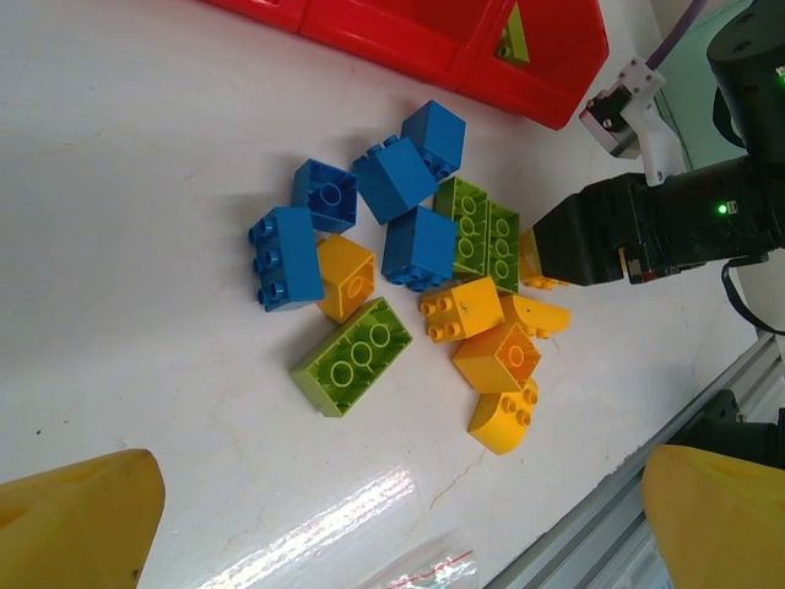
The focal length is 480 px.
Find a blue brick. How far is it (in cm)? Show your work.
Location: (282, 238)
Edge pixels: (276, 207), (293, 307)
Apparent size = √((293 - 276)² + (307 - 207)²) = 101 px
True size ≈ 4.9 cm
Depth = focal length × true size / apparent size = 480 × 4.9 / 101 = 23.3 cm
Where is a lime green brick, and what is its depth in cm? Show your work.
Location: (503, 221)
Edge pixels: (503, 206), (503, 291)
Apparent size = 291 - 206 = 85 px
True size ≈ 6.3 cm
Depth = focal length × true size / apparent size = 480 × 6.3 / 85 = 35.6 cm
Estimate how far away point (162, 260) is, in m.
0.229
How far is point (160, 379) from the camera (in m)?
0.219
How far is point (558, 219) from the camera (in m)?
0.322
